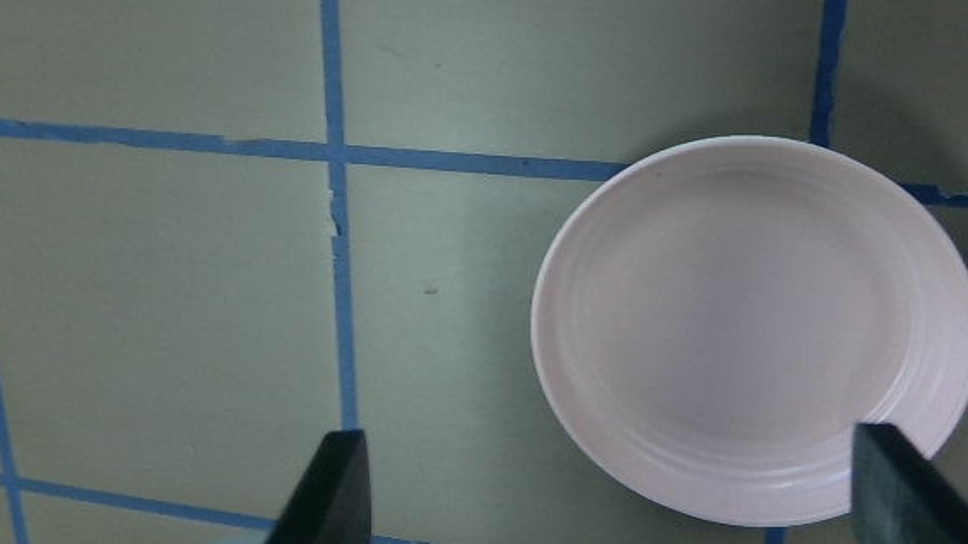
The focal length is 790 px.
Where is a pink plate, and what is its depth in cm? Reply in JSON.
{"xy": [749, 295], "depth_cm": 39.2}
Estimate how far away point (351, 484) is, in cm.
13.4
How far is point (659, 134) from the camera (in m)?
0.388
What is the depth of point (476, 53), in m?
0.394
